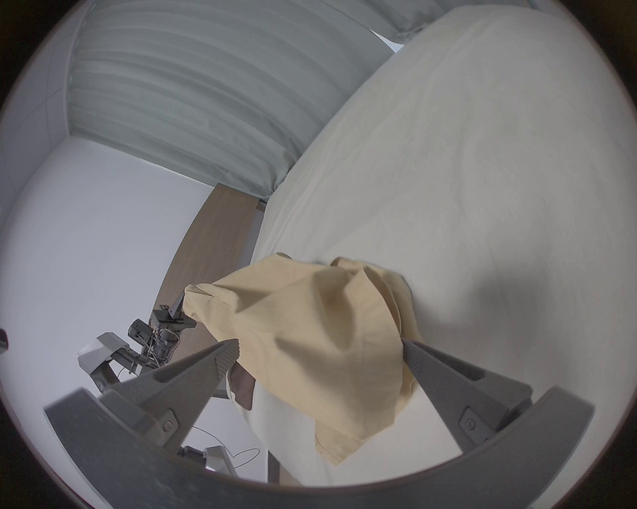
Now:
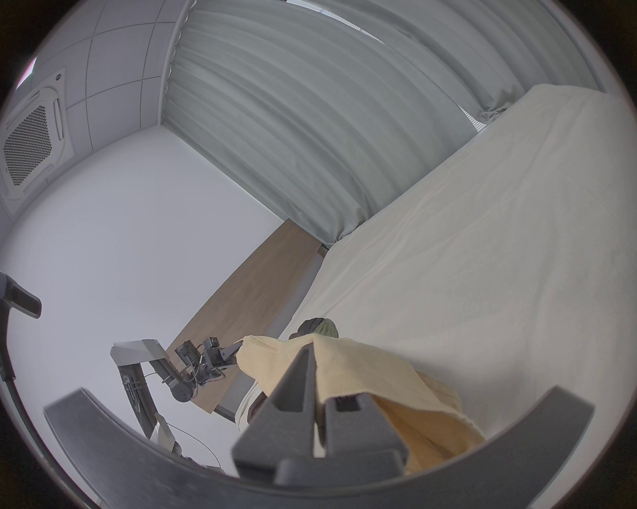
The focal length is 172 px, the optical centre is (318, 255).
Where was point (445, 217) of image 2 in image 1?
[359, 128]
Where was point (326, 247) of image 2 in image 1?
[264, 200]
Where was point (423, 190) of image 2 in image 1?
[342, 115]
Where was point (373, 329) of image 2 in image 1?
[305, 252]
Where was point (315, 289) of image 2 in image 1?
[259, 243]
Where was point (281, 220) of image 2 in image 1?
[210, 187]
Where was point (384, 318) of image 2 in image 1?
[313, 237]
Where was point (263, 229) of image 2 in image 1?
[195, 201]
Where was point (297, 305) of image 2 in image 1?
[248, 265]
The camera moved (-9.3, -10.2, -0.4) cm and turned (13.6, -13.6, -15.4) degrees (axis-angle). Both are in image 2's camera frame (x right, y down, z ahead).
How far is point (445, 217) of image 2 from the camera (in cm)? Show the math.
Same point in image 1: (359, 128)
Lens distortion: too large to triangulate
Estimated depth ~ 48.6 cm
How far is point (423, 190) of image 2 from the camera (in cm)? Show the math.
Same point in image 1: (342, 115)
Lens distortion: too large to triangulate
Estimated depth ~ 77.2 cm
